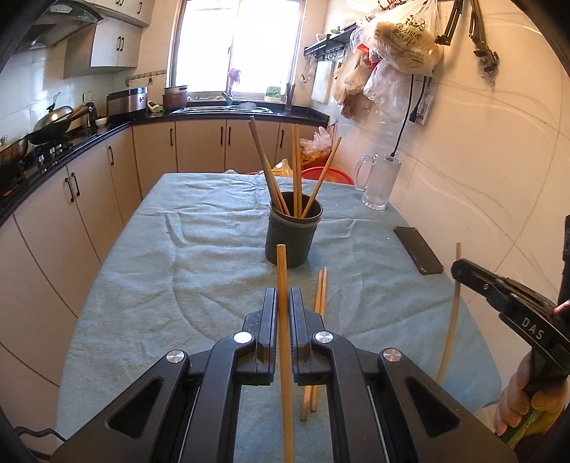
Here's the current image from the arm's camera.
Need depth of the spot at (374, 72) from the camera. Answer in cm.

About 58.4 centimeters.

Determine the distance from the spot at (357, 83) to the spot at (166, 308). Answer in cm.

About 111.8 centimeters.

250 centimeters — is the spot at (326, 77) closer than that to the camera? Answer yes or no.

Yes.

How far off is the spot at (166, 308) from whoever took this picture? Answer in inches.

About 10.2 inches.

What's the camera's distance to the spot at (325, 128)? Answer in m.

About 1.415 meters.

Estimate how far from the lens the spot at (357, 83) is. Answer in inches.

About 31.8 inches.

